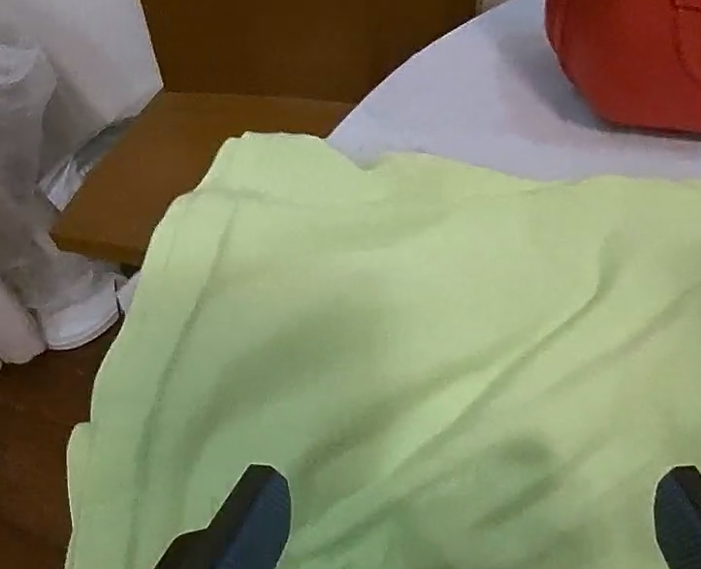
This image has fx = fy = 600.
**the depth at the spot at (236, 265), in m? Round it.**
Depth: 0.22 meters.

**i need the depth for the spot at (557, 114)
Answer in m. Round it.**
It's 0.39 meters away.

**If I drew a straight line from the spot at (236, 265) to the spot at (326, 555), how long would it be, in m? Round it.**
Estimated: 0.11 meters.

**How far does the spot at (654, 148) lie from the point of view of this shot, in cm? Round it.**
About 36 centimeters from the camera.

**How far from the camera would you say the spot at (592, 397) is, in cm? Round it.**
About 20 centimeters.

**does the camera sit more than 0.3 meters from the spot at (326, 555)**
No

